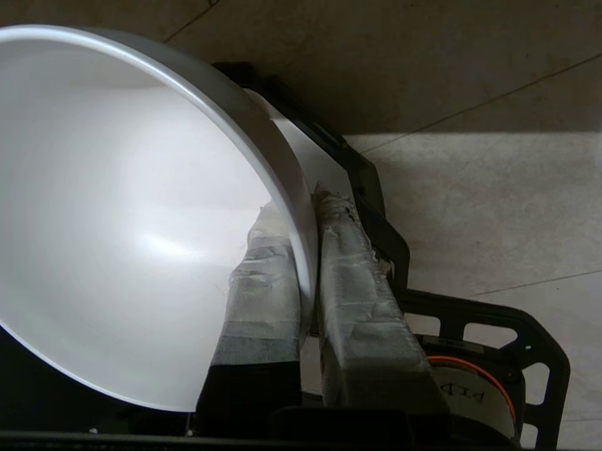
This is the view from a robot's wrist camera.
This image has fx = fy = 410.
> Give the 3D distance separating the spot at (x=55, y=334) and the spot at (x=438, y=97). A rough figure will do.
631 mm
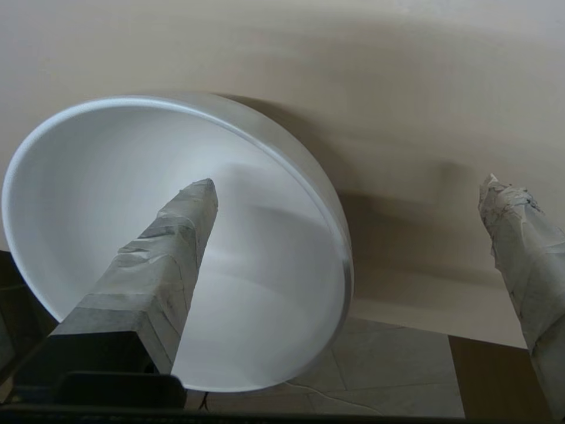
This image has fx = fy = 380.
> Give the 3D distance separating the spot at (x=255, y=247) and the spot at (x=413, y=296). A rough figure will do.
83 mm
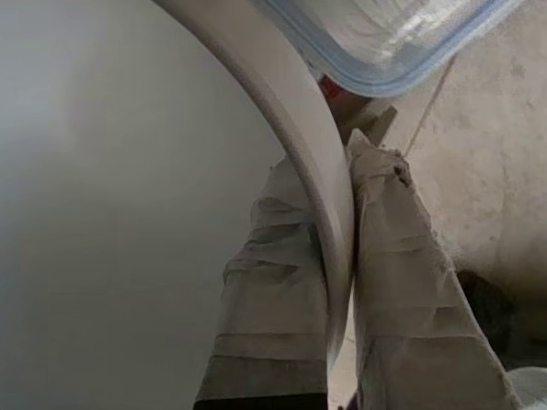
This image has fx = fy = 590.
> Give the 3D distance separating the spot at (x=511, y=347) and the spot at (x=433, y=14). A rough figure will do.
298 mm
